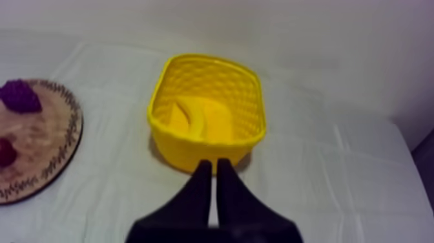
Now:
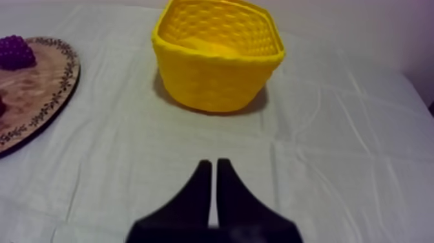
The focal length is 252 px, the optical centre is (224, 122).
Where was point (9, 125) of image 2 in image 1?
[21, 173]
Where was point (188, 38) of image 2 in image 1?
[182, 94]
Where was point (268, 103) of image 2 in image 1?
[251, 163]
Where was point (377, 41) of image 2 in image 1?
[368, 88]
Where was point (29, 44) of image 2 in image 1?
[33, 87]
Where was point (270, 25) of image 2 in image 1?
[259, 91]
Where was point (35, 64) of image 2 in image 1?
[41, 110]
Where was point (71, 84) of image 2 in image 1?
[75, 139]
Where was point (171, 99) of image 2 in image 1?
[164, 159]
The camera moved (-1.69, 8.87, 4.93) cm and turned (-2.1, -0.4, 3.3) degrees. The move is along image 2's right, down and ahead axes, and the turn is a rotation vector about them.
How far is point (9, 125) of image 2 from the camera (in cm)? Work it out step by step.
Same point in image 1: (21, 173)
Lens distortion: too large to triangulate
Estimated depth ≈ 26.6 cm
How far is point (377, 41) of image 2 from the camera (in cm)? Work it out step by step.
Same point in image 1: (368, 88)
Lens distortion: too large to triangulate
Estimated depth ≈ 61.2 cm
